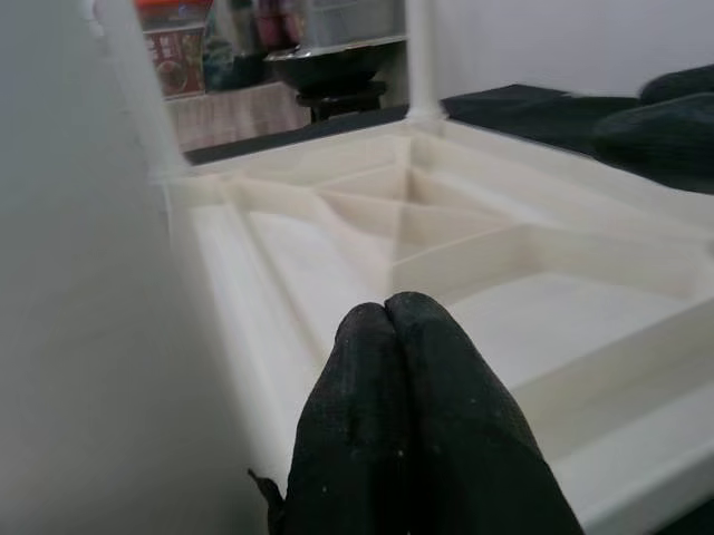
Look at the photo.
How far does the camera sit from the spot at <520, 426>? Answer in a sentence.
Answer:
Its depth is about 6.3 cm.
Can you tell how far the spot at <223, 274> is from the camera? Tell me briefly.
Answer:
Roughly 33.8 cm.
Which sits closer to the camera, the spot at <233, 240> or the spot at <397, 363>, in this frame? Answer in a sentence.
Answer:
It looks like the spot at <397, 363> is nearer.
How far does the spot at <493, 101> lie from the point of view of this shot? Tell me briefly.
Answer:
Approximately 76.6 cm.
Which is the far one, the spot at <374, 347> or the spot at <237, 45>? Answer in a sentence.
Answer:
It would be the spot at <237, 45>.
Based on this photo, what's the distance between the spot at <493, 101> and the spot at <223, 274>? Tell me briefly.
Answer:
60.8 cm or so.
